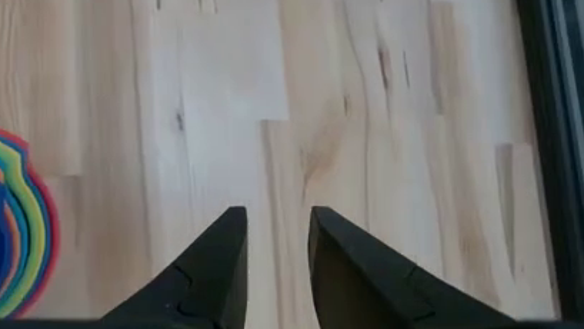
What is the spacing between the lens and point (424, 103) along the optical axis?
14.16 inches

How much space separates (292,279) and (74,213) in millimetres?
137

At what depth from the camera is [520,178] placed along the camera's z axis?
39.4cm

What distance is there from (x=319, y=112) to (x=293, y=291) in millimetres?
118

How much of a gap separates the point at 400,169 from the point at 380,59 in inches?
3.18

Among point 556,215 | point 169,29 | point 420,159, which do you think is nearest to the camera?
point 169,29

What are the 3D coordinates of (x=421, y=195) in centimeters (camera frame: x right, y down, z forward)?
(9.1, 2.2, 34.8)

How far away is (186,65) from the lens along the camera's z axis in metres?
0.28

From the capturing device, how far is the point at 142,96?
0.869 feet

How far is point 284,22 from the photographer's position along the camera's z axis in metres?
0.31

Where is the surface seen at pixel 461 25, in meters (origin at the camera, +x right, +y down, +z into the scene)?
(0.134, -0.112, 0.386)

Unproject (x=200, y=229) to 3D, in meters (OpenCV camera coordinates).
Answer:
(-0.055, 0.039, 0.273)

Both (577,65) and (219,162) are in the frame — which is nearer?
(219,162)

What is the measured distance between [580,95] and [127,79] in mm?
362

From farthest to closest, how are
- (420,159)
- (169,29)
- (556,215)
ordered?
(556,215) → (420,159) → (169,29)

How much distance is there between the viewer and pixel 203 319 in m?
0.06

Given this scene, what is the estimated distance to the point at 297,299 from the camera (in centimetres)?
29.6

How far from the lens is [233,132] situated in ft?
0.95

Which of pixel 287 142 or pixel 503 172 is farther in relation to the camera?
pixel 503 172

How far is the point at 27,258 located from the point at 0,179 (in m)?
0.03

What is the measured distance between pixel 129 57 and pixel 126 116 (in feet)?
0.12

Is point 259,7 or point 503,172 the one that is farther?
point 503,172

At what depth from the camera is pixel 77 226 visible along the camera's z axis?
0.24m
